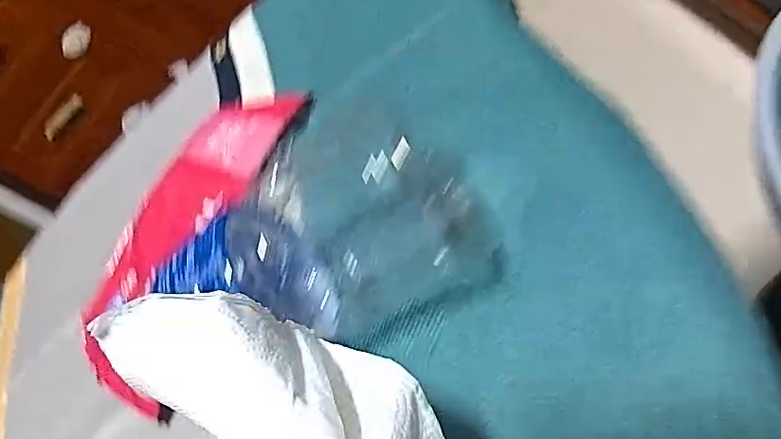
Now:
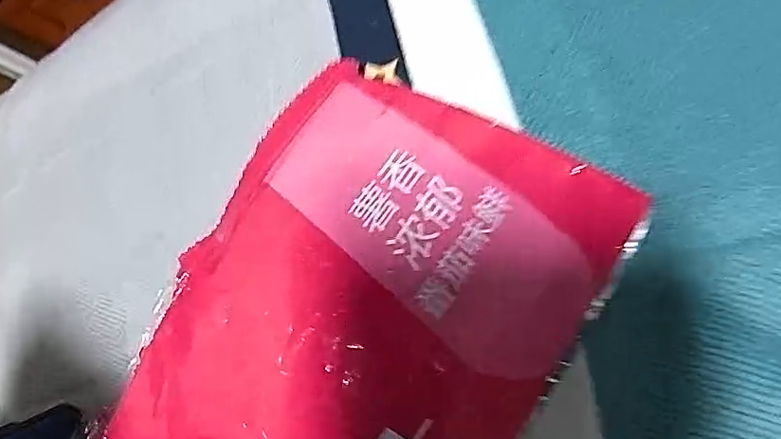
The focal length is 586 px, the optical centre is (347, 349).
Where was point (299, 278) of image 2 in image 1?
[186, 177]
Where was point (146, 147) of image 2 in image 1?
[143, 180]
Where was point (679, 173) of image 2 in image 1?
[328, 83]
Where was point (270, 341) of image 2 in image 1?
[174, 202]
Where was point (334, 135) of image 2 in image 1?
[206, 130]
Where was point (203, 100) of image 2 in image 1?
[167, 151]
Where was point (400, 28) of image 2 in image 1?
[241, 88]
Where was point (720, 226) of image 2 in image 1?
[342, 90]
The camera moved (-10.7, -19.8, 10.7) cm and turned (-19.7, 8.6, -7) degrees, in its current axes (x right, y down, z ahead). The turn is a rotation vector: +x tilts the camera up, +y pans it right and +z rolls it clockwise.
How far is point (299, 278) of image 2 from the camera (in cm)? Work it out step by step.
Same point in image 1: (186, 177)
Lens distortion: too large to triangulate
Depth by eye ~ 14.7 cm
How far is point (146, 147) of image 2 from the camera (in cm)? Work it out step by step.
Same point in image 1: (143, 180)
Lens distortion: too large to triangulate
Depth by eye ~ 20.9 cm
